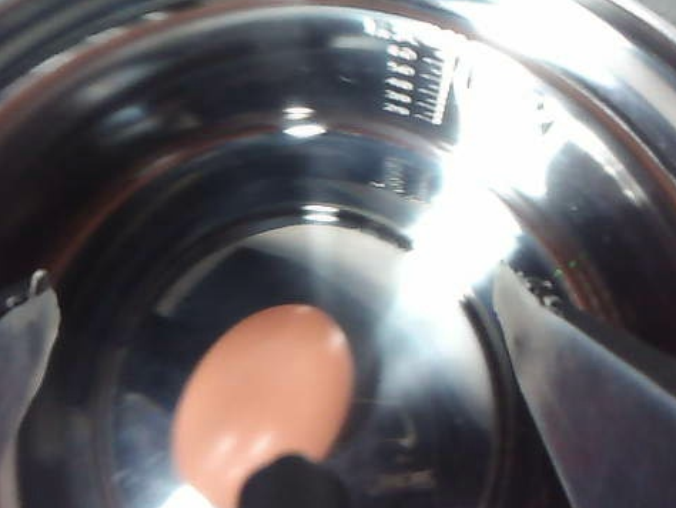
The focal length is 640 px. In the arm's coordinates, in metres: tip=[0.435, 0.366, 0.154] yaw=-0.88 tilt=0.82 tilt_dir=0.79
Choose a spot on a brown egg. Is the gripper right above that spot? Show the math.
Brown egg: at (268, 390)
Spot straight below the gripper: (297, 333)
Gap right in the picture ≈ -0.008 m
Gap up in the picture ≈ -0.014 m
Picture right, in the arm's axes = (cos(yaw), sin(yaw)) = (cos(-0.88), sin(-0.88)) = (0.637, -0.771)
Picture up, in the arm's axes = (-sin(yaw), cos(yaw)) = (0.771, 0.637)
Move = gap right × picture right + gap up × picture up = -0.008 × (0.637, -0.771) + (-0.014) × (0.771, 0.637) = (-0.016, -0.003) m
Goal = tip + move = (0.435, 0.366) + (-0.016, -0.003) = (0.419, 0.363) m
Length of the move = √((-0.016)² + (-0.003)²) = 0.016 m
Lined up (within 0.02 m)? 0.016 < 0.02, so yes
